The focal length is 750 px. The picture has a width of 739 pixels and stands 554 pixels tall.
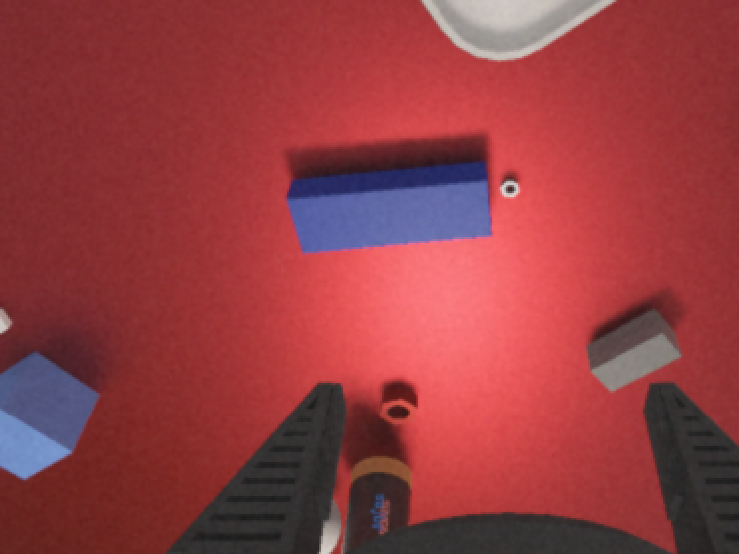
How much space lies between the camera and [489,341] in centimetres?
51.3

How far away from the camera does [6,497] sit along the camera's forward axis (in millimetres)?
672

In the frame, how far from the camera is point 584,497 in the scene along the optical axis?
61.6 cm

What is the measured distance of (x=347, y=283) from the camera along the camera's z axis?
49.2cm

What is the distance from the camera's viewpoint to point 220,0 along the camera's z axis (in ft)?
1.272

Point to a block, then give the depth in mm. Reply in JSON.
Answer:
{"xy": [391, 208], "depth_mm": 427}

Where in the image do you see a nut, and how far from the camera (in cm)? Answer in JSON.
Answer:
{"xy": [508, 192], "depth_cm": 43.4}

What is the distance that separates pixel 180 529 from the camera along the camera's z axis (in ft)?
2.252

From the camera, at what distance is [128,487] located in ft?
2.135

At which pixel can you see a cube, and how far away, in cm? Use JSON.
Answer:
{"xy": [28, 417], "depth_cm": 52.5}

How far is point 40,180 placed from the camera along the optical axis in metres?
0.464
